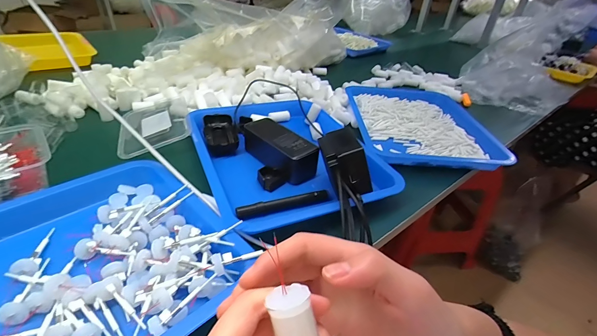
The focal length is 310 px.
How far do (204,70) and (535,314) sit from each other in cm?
156.2

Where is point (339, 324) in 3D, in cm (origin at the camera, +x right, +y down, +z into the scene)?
(2.8, 10.5, 20.4)

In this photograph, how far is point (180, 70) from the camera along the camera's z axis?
0.725 meters

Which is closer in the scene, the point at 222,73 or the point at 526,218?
the point at 222,73

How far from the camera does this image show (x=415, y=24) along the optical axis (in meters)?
1.557

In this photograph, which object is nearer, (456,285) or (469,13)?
(456,285)

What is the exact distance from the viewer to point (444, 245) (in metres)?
1.309

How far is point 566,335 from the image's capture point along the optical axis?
1.244m

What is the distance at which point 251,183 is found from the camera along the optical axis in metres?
0.451

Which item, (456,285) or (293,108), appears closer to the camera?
(293,108)

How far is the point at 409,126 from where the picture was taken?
63.1 centimetres

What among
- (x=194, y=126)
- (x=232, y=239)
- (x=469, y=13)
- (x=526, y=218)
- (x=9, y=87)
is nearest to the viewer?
(x=232, y=239)

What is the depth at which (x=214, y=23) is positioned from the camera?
0.725m

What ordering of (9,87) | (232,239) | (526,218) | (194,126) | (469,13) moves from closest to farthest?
1. (232,239)
2. (194,126)
3. (9,87)
4. (526,218)
5. (469,13)

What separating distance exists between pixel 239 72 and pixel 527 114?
75.5cm

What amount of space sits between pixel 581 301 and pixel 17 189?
1.956 m

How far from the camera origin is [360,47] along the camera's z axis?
1.137 meters

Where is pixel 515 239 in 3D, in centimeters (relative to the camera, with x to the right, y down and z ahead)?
(96.6, 32.1, 136.4)

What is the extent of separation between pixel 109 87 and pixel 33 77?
21.9 cm

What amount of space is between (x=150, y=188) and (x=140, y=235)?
9.7 centimetres

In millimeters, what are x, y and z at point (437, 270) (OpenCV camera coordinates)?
(608, 449, 1339)

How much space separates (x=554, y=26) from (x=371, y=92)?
3.152ft

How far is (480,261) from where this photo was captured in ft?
4.328
